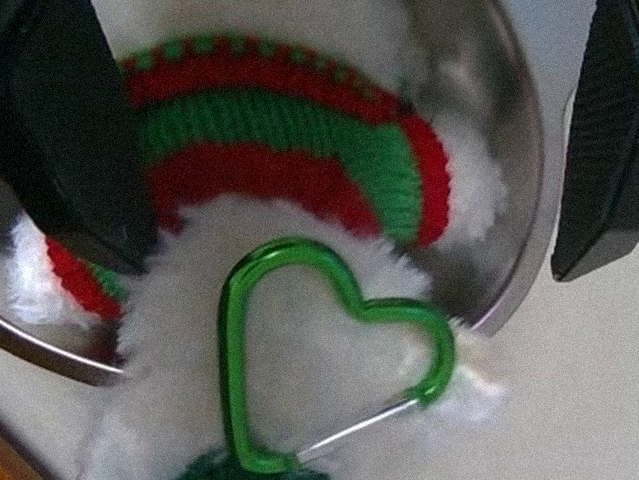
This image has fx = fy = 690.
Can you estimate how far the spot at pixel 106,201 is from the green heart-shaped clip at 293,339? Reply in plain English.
It's about 36mm.
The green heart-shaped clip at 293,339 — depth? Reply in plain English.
I'd say 112mm.
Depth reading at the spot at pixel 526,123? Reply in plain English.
149mm, roughly.
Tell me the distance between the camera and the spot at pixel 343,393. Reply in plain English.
Looks like 115mm.
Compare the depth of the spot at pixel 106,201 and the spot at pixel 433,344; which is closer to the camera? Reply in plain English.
The spot at pixel 106,201, I think.
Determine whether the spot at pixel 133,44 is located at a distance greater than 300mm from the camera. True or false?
false
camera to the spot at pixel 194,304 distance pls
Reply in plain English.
About 117mm from the camera.
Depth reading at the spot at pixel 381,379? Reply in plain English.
It's 117mm away.
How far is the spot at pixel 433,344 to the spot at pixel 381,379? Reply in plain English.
The distance is about 12mm.
